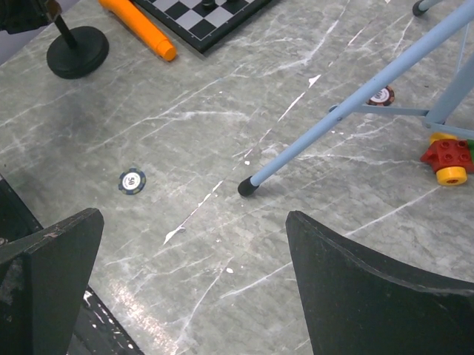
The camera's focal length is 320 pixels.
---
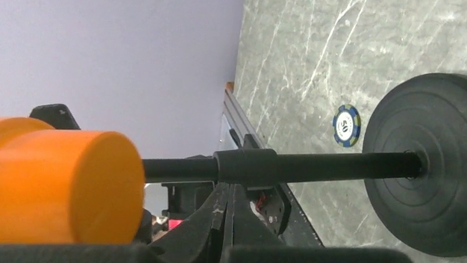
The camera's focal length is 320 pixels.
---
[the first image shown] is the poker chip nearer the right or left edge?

left

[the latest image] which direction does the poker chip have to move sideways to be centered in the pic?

left

